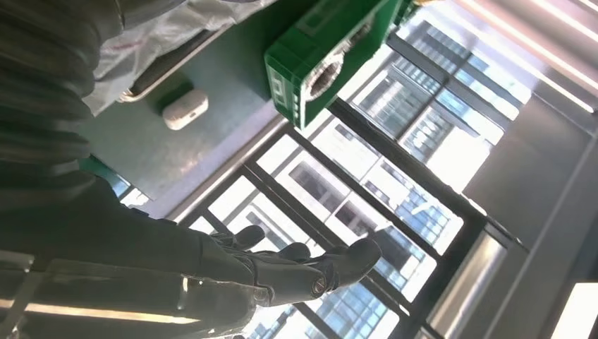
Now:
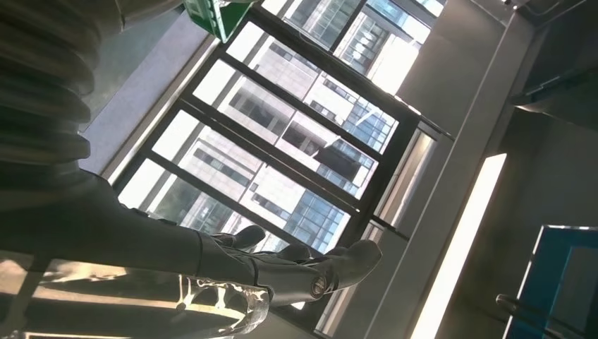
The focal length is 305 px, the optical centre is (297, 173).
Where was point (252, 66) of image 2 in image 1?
[314, 142]
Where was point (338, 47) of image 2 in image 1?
[402, 136]
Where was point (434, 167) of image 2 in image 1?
[504, 280]
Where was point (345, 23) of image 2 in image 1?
[411, 114]
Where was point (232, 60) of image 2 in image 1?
[298, 136]
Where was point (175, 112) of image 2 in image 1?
[237, 177]
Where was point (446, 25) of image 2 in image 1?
[523, 129]
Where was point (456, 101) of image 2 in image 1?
[533, 208]
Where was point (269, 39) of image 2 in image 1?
[334, 121]
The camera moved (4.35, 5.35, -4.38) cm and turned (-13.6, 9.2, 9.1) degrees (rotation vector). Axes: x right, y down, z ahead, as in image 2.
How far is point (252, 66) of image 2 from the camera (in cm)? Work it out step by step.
In image 1: (314, 142)
Lens distortion: small
Without the rotation = (314, 142) rotated by (13.6, -9.2, -9.1) degrees = (253, 67)
Shift in x = 253 - 252 = 1 px, too small to triangulate
Estimated depth ≈ 307.0 cm
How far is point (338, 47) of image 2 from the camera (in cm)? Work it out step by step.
In image 1: (402, 136)
Lens distortion: small
Without the rotation = (402, 136) rotated by (13.6, -9.2, -9.1) degrees = (341, 49)
Shift in x = 341 - 338 = 3 px, too small to triangulate
Estimated depth ≈ 314.7 cm
